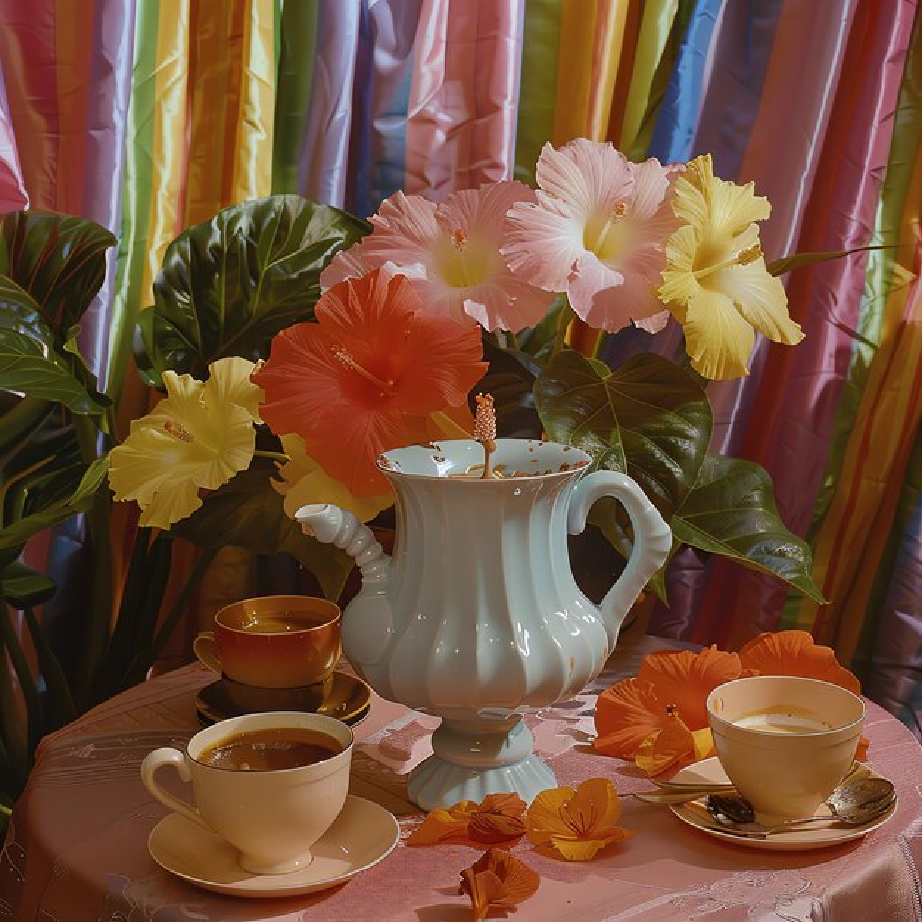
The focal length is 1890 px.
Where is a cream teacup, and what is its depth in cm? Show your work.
Position in the image: (261, 794)
Edge pixels: (145, 784), (345, 796)
Size in the image = sqrt((345 - 145)^2 + (796 - 784)^2) = 200 px
True size: about 11.4 cm
Distance = focal length * true size / size in the image = 1890 * 11.4 / 200 = 107.7 cm
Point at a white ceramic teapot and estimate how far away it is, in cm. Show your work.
Position in the image: (486, 601)
Edge pixels: (445, 804), (516, 439)
Size in the image = sqrt((516 - 445)^2 + (804 - 439)^2) = 372 px
True size: about 23.1 cm
Distance = focal length * true size / size in the image = 1890 * 23.1 / 372 = 117.4 cm
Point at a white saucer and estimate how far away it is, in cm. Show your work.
Position in the image: (324, 871)
Edge pixels: (156, 862), (395, 844)
Size in the image = sqrt((395 - 156)^2 + (862 - 844)^2) = 240 px
True size: about 14.1 cm
Distance = focal length * true size / size in the image = 1890 * 14.1 / 240 = 111.0 cm
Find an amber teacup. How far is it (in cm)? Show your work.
Position in the image: (274, 641)
Edge pixels: (195, 647), (339, 635)
Size in the image = sqrt((339 - 195)^2 + (647 - 635)^2) = 144 px
True size: about 9.9 cm
Distance = focal length * true size / size in the image = 1890 * 9.9 / 144 = 129.9 cm
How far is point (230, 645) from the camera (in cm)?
128.4
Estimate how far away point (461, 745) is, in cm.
120.7
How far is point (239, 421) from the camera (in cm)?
133.7
